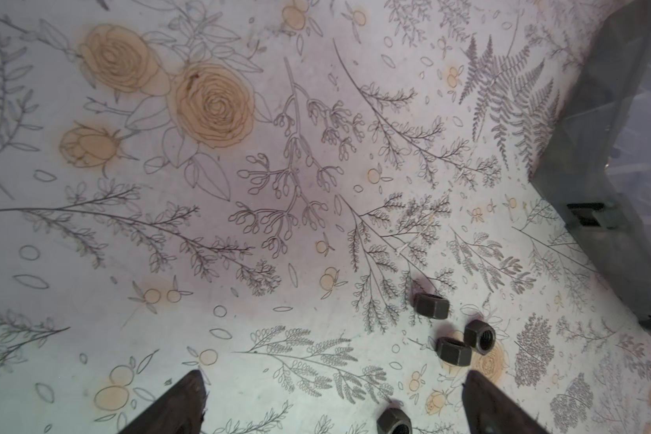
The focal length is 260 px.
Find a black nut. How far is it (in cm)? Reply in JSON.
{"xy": [394, 423], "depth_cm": 17.1}
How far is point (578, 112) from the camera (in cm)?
22.6
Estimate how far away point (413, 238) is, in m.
0.185
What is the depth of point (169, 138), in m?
0.128
